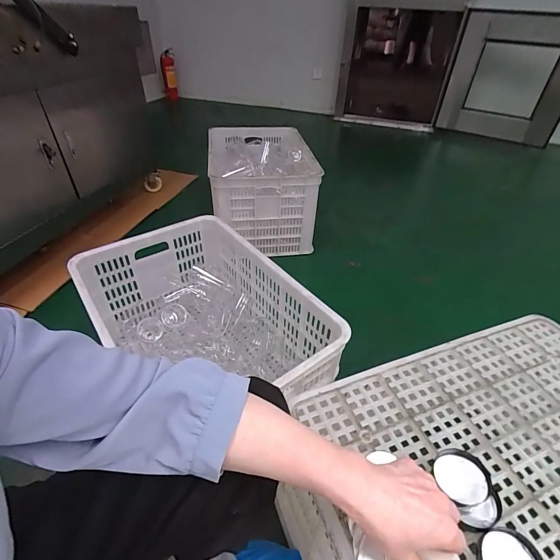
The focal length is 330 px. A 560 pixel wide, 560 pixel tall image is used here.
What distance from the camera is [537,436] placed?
48.8cm

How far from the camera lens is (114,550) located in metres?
0.359

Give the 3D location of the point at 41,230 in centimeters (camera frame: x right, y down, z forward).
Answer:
(-83.8, -17.3, 117.4)

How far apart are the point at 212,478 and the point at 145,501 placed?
0.114m

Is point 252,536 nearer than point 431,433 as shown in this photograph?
No

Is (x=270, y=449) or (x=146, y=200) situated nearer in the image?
(x=270, y=449)

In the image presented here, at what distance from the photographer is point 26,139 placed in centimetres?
101.5

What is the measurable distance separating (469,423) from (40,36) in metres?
1.319

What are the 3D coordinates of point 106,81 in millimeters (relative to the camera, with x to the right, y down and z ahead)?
(-604, -692, 1166)

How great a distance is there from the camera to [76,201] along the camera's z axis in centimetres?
122.1

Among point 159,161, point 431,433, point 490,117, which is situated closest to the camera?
point 431,433

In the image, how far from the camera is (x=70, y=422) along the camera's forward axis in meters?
0.276

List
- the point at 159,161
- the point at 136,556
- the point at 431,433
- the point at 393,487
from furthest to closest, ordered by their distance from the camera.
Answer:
1. the point at 159,161
2. the point at 431,433
3. the point at 136,556
4. the point at 393,487

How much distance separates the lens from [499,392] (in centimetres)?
54.6

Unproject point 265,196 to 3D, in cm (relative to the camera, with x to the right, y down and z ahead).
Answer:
(-5.2, -29.4, 118.0)

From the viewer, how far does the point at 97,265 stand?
84.2cm

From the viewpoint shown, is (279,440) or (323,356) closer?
(279,440)

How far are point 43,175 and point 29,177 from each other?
0.040 metres

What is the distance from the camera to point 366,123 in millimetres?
2413

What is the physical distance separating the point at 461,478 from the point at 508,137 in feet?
8.072

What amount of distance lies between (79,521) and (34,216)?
1.087 m

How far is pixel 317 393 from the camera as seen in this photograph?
534 mm

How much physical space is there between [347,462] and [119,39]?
1.423m
